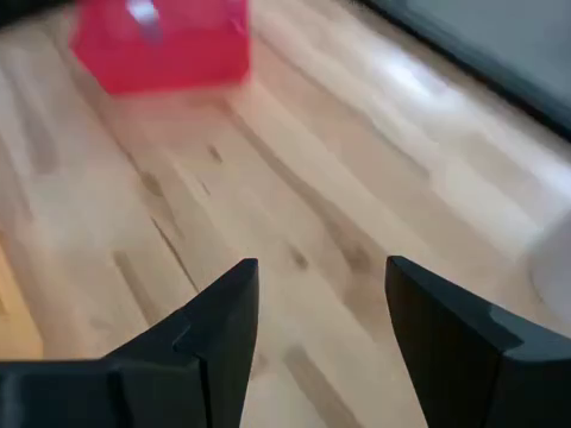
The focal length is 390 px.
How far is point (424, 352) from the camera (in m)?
0.088
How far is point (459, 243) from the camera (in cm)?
32.2
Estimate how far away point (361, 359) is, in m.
0.280
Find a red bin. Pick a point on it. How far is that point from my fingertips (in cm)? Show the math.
Where the fingertips would meet: pixel (332, 277), depth: about 10.9 cm
Red bin: pixel (159, 42), depth: about 38.1 cm
Ahead = object depth - fingertip depth = 38.1 - 10.9 = 27.2 cm
Right of the fingertips: about -14.3 cm
Down from the fingertips: about -18.4 cm
Straight-line distance = sqrt(ahead^2 + right^2 + down^2) = sqrt(27.2^2 + (-14.3)^2 + (-18.4)^2) = 35.8 cm
